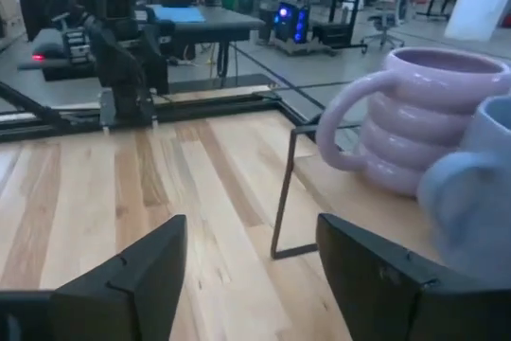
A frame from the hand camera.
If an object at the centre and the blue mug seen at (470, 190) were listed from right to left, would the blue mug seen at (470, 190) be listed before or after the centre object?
before
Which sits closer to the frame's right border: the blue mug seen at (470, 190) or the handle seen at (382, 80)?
the blue mug
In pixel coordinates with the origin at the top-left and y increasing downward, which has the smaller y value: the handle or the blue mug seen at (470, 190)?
the handle
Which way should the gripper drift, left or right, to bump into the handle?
right
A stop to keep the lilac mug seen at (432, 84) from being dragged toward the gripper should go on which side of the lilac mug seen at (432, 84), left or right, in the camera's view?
left
